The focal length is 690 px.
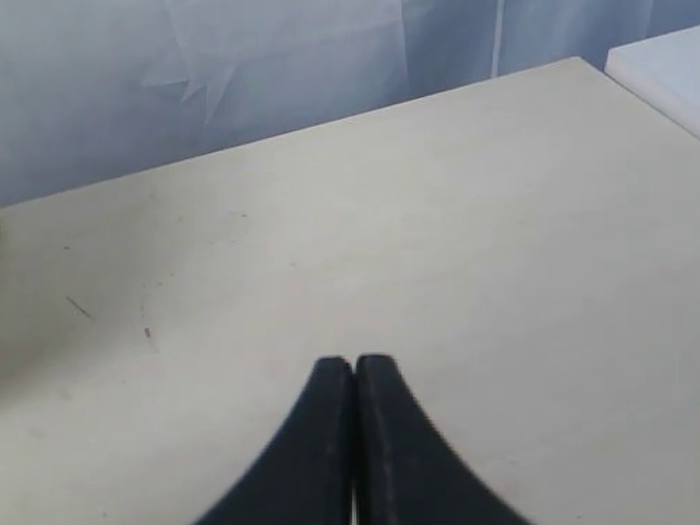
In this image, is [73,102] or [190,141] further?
[190,141]

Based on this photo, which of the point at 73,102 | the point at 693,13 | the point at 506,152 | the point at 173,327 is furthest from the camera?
the point at 693,13

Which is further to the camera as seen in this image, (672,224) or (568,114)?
(568,114)

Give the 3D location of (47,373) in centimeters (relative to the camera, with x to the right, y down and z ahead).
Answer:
(-18.3, 6.7, 42.9)

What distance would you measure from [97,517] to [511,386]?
0.751ft

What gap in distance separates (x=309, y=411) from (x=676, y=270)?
41.8 centimetres

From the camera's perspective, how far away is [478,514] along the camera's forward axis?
0.072 metres

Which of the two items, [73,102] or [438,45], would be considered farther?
[438,45]

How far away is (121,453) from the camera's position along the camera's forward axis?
0.386 m

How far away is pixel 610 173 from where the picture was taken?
20.84 inches

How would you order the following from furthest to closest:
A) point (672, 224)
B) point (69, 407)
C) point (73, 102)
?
point (73, 102), point (672, 224), point (69, 407)

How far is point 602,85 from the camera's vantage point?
0.622m

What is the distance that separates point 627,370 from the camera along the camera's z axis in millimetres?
401

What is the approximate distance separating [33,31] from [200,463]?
0.420 m

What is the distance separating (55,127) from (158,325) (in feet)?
1.009

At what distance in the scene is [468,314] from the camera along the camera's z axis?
0.438 m

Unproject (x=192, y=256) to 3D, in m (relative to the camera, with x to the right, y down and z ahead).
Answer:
(-0.112, -0.004, 0.495)

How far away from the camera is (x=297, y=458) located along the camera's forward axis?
3.35 inches

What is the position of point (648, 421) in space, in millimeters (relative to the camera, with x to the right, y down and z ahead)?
(159, 84, 377)

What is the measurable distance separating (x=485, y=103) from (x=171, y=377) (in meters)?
0.366

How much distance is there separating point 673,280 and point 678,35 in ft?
1.055

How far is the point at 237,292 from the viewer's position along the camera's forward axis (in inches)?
18.39

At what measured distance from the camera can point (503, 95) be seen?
0.622 meters
